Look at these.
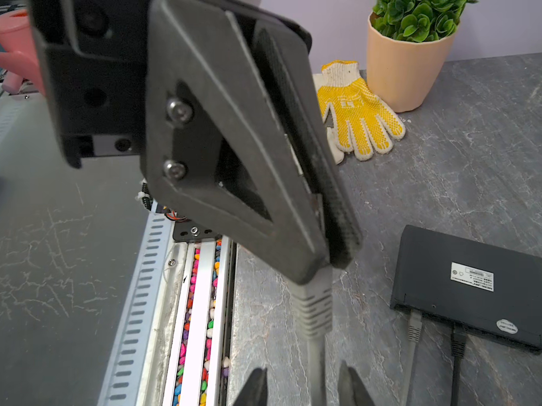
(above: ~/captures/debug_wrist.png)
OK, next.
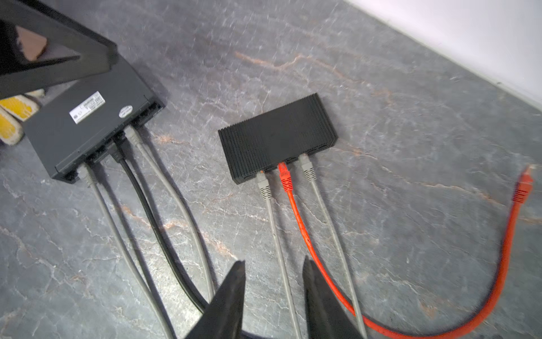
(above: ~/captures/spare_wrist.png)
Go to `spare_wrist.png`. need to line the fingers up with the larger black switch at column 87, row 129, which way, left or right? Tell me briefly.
Left, I think.
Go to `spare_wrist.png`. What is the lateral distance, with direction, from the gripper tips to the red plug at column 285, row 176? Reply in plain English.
Roughly 1.7 centimeters to the right for the red plug at column 285, row 176.
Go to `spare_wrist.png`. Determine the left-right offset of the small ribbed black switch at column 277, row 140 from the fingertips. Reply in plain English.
For the small ribbed black switch at column 277, row 140: 0.7 centimeters to the right.
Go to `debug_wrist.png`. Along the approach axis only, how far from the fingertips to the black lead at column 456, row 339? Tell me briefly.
Approximately 14.8 centimeters.
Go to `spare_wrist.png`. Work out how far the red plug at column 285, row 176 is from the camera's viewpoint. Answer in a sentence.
Its depth is about 23.4 centimeters.
